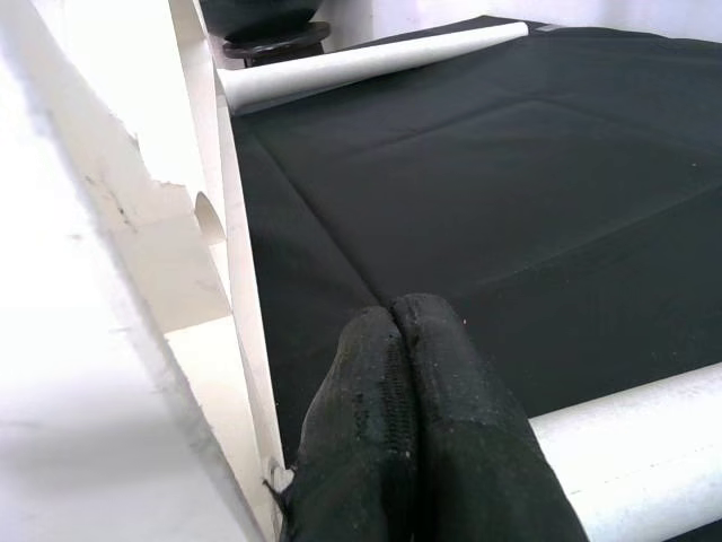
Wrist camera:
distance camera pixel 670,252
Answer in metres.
0.248 metres

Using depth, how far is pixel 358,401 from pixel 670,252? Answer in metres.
0.250 metres

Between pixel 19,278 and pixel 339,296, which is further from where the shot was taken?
Pixel 339,296

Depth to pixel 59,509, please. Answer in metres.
0.065 metres

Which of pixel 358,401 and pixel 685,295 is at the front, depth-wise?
Pixel 358,401

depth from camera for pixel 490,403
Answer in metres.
0.063 metres

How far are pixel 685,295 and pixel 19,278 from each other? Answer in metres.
0.257 metres

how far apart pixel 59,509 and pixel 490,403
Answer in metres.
0.063 metres

